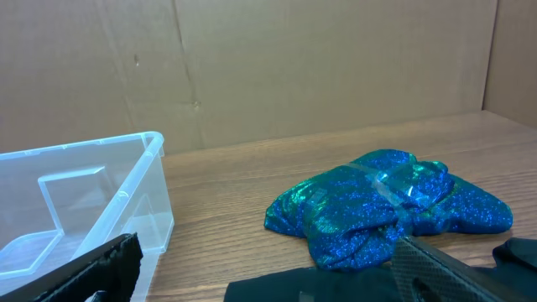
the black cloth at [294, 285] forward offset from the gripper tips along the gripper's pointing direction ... 11 centimetres
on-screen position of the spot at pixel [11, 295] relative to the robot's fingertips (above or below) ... below
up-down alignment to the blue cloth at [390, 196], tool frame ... 11 centimetres down
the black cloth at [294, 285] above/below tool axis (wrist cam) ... 16 centimetres down
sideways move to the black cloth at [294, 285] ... 3 centimetres to the right
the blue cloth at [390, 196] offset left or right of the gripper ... 14 centimetres to the right
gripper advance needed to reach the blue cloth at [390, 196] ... 19 centimetres
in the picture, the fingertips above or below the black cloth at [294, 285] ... above
